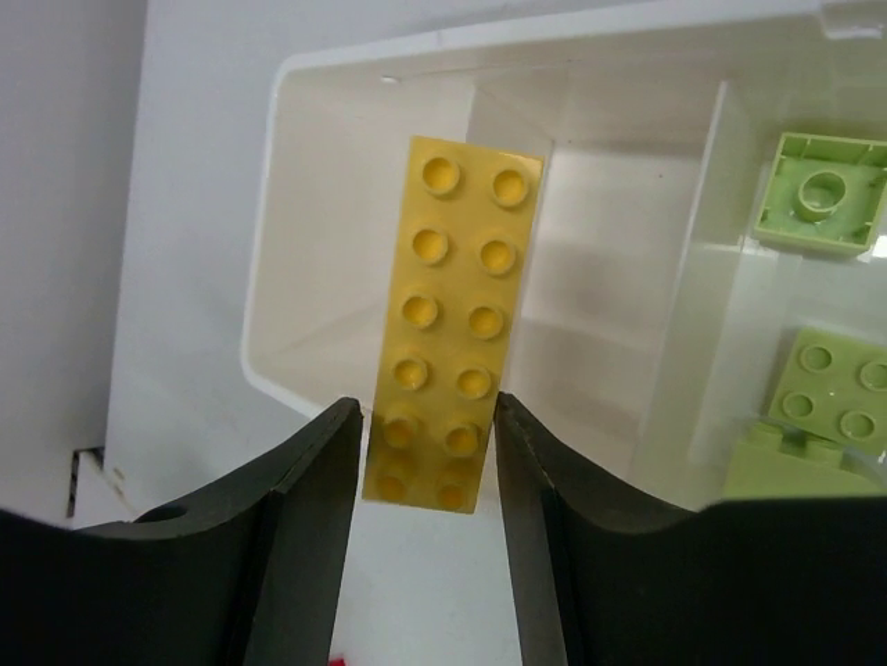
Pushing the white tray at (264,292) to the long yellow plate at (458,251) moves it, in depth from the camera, closer
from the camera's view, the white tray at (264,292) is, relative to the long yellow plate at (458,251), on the left.
